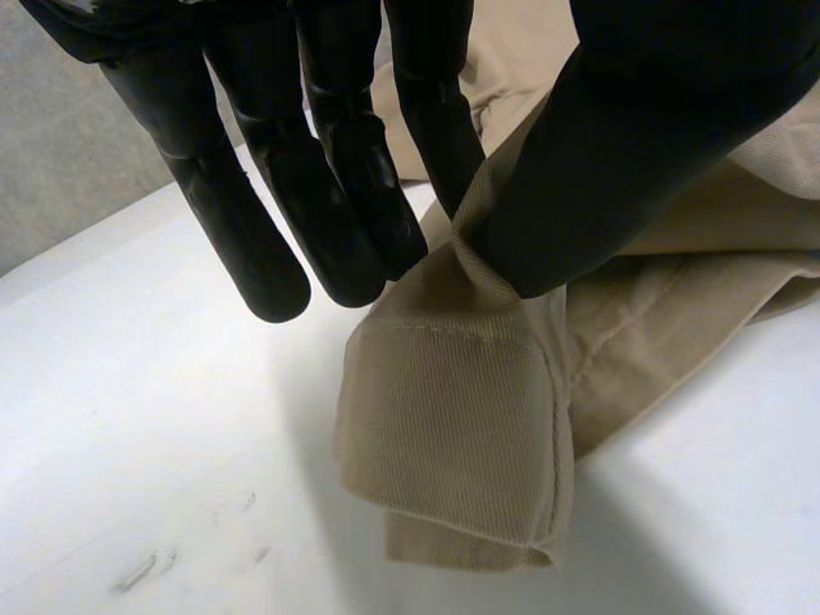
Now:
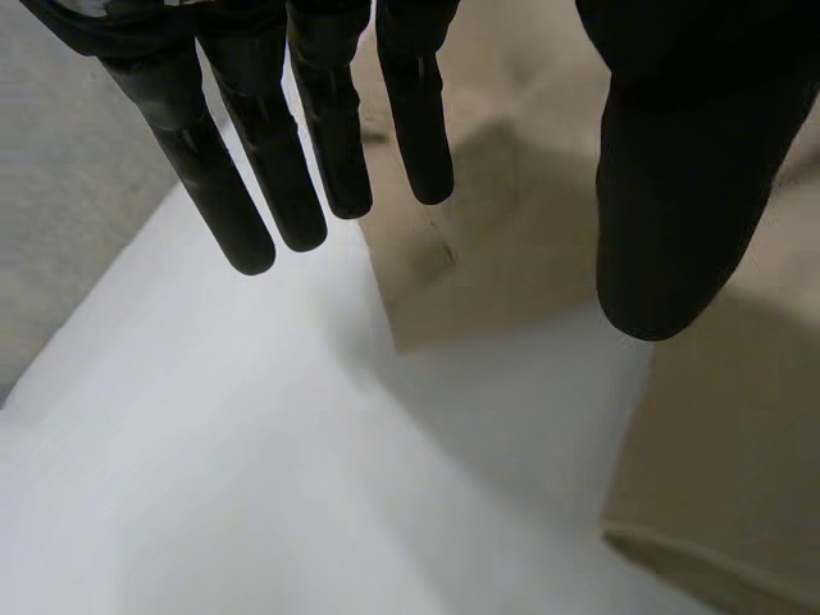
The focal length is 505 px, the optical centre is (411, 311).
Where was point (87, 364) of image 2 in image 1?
[80, 268]
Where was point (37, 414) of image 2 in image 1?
[23, 293]
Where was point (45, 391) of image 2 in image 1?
[36, 279]
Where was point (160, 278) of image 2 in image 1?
[165, 224]
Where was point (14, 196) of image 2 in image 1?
[81, 124]
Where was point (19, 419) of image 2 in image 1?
[6, 294]
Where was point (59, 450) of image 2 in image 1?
[30, 321]
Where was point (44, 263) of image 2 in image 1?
[80, 182]
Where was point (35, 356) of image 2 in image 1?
[39, 253]
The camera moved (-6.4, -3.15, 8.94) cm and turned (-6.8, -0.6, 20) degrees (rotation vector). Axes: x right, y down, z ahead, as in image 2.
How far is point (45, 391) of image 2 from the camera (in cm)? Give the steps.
Match in image 1: (36, 279)
Lens distortion: small
With the camera's turn undone = (36, 279) rotated by (6.8, 0.6, -20) degrees = (46, 349)
Parallax in y = 349 - 391 = -42 px
Pixels from centre = 349 - 311 = 38 px
Depth = (focal length * move down - pixels from centre * move ahead) / parallax = (505 * (-3.15) - 38 * 8.94) / (-42) = (-1590.75 - 339.72) / (-42) = -1930.47 / (-42) = 46.0 cm
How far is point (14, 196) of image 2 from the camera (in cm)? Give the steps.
Match in image 1: (81, 124)
Lens distortion: small
With the camera's turn undone = (81, 124) rotated by (6.8, 0.6, -20) degrees = (20, 186)
Parallax in y = 186 - 196 = -10 px
Pixels from centre = 186 - 311 = -125 px
Depth = (focal length * move down - pixels from centre * move ahead) / parallax = (505 * (-3.15) - (-125) * 8.94) / (-10) = (-1590.75 - (-1117.5)) / (-10) = -473.25 / (-10) = 47.3 cm
